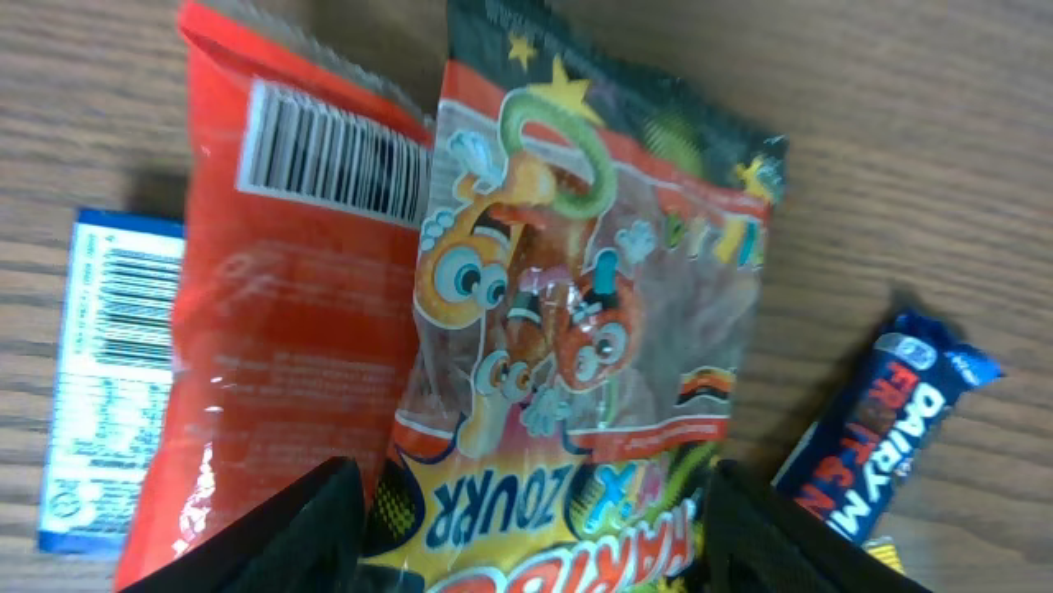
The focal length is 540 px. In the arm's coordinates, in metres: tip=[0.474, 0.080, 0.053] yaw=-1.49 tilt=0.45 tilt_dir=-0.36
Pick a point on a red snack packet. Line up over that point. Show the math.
Red snack packet: at (293, 336)
Going straight down, the gripper lands at: (519, 473)
Gap right in the image ~ -0.041 m
Gap up in the image ~ 0.026 m
Image right, in the arm's axes = (cos(yaw), sin(yaw)) = (cos(-1.49), sin(-1.49)) = (0.081, -0.997)
Image up, in the arm's axes = (-sin(yaw), cos(yaw)) = (0.997, 0.081)
Move = gap right * image right + gap up * image up = -0.041 * (0.081, -0.997) + 0.026 * (0.997, 0.081) = (0.023, 0.043) m
New position = tip + move = (0.474, 0.080) + (0.023, 0.043) = (0.497, 0.123) m
Length of the move = sqrt(0.023**2 + 0.043**2) = 0.049 m
Lined up to begin with (within 0.02 m)? 0.049 >= 0.02, so no
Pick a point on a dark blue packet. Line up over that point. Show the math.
Dark blue packet: at (849, 462)
Going straight down, the gripper lands at: (519, 473)
Gap right in the image ~ 0.107 m
Gap up in the image ~ -0.018 m, ignoring height (the point only appears above the landing spot because of the viewpoint)
Image right, in the arm's axes = (cos(yaw), sin(yaw)) = (cos(-1.49), sin(-1.49)) = (0.081, -0.997)
Image up, in the arm's axes = (-sin(yaw), cos(yaw)) = (0.997, 0.081)
Move = gap right * image right + gap up * image up = 0.107 * (0.081, -0.997) + (-0.018) * (0.997, 0.081) = (-0.009, -0.108) m
New position = tip + move = (0.474, 0.080) + (-0.009, -0.108) = (0.465, -0.028) m
Length of the move = sqrt((-0.009)**2 + (-0.108)**2) = 0.108 m
Lined up to begin with (within 0.02 m)? 0.108 >= 0.02, so no
